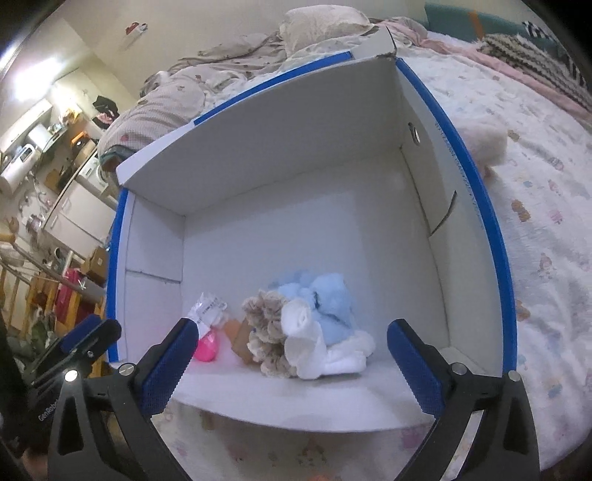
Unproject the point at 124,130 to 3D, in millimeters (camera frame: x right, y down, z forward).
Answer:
(-442, -329, 401)

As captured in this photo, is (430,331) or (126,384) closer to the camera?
(126,384)

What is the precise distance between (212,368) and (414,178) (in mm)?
294

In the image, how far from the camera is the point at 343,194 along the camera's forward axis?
0.761 feet

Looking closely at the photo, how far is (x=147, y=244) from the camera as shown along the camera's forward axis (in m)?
0.256

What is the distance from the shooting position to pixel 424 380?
66 millimetres

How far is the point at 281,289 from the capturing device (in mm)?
178

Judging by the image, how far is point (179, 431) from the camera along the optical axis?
0.672ft

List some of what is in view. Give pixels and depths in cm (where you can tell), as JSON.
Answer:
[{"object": "beige scrunchie", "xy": [265, 329]}, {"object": "bed", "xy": [537, 207]}, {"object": "blue plush", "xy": [326, 300], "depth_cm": 16.7}, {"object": "white box", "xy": [370, 122], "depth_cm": 18.2}]

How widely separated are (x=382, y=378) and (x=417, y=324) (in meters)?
0.067

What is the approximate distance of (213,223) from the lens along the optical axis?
299mm

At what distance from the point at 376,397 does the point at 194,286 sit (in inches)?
10.32

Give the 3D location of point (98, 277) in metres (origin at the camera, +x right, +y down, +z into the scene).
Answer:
(-1.762, 0.189, 1.487)

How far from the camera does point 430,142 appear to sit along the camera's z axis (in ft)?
0.410

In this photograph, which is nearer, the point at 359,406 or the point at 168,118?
the point at 359,406

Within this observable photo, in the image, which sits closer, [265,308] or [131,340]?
[265,308]

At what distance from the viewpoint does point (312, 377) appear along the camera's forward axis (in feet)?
0.513

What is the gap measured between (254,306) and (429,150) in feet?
0.610
